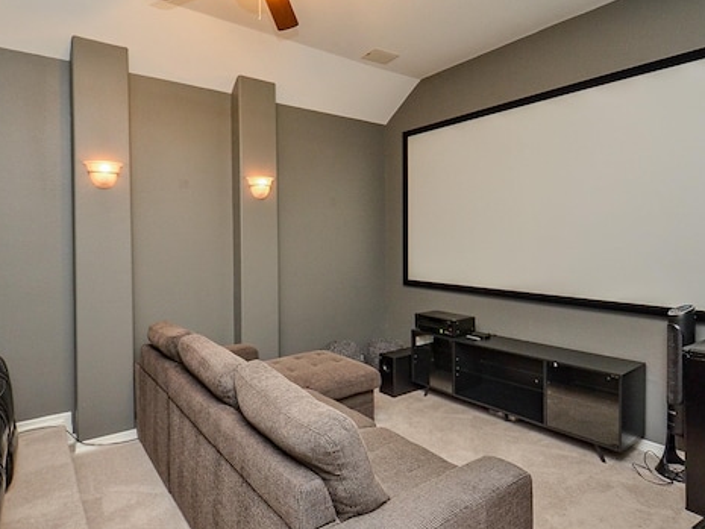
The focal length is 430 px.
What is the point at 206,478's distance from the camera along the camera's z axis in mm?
1917

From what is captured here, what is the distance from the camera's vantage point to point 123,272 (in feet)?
10.8

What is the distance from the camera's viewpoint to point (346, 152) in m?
4.99

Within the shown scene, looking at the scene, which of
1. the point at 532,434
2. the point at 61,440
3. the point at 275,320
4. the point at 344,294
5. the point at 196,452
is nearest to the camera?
the point at 196,452

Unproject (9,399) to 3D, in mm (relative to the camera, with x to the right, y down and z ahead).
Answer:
(-2078, 815, 2543)

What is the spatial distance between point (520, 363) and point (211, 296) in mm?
2836

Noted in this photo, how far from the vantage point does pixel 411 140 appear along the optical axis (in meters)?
4.99

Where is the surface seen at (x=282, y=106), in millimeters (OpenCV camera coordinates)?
(-732, -1638, 4427)

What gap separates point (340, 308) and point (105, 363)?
2.47m

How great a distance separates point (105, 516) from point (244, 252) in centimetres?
224

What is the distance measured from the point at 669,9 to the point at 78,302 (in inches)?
186

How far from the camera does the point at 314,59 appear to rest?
4.12 meters

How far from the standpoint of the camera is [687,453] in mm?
2520

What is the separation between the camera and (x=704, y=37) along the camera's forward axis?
2936 millimetres

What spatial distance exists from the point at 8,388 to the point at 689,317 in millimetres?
4229

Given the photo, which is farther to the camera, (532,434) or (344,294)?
(344,294)

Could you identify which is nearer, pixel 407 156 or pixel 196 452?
pixel 196 452

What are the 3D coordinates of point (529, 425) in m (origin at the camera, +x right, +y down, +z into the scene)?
(1.45, 1.32, 3.65)

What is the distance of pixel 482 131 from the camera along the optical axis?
424cm

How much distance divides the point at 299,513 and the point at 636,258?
310cm

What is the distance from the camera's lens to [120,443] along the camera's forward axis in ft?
10.7

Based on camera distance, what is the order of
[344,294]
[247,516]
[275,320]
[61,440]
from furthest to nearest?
[344,294]
[275,320]
[61,440]
[247,516]

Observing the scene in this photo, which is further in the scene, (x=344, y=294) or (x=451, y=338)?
(x=344, y=294)
